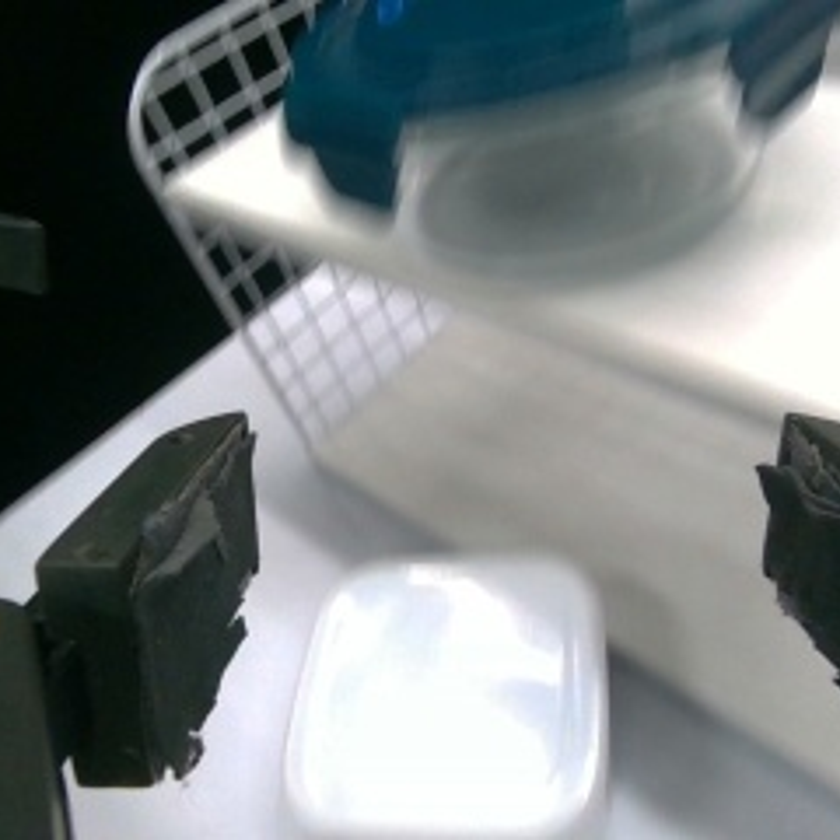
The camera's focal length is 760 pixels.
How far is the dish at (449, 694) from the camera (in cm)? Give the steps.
Physical size ≈ 12.5 cm
Opposite edges: (295, 696), (607, 696)
Size in pixels = 607 - 295 = 312 px
Distance from the camera = focal length · physical size / size in pixels = 760 · 12.5 / 312 = 30.4 cm
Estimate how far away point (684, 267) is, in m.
0.214
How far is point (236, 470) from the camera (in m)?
0.092
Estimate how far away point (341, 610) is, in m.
0.336
